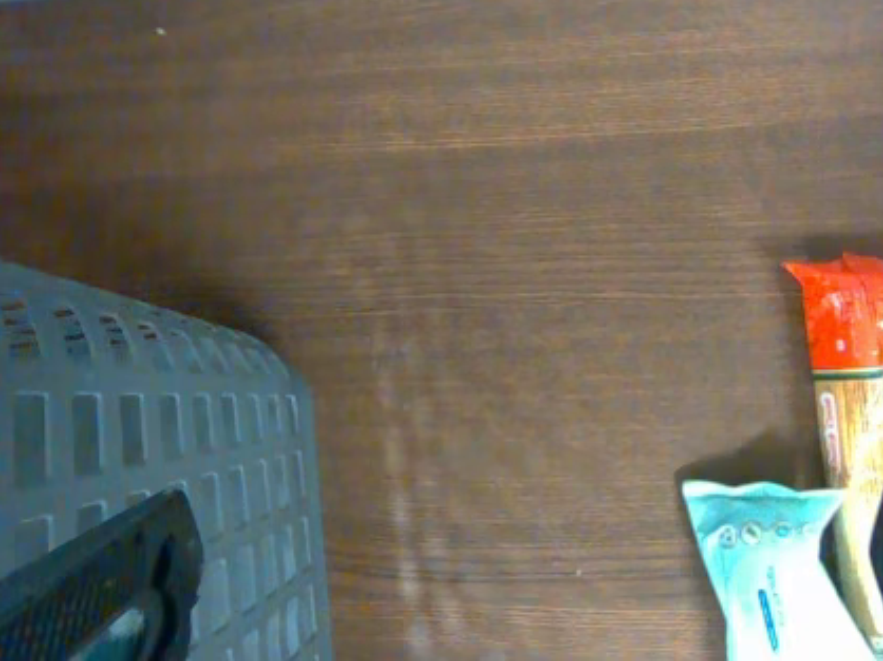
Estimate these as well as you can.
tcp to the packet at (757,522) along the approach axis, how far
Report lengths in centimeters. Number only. 20
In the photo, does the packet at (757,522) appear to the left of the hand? Nope
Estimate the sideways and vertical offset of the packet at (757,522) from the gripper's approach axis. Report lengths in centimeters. right: 12, then down: 20
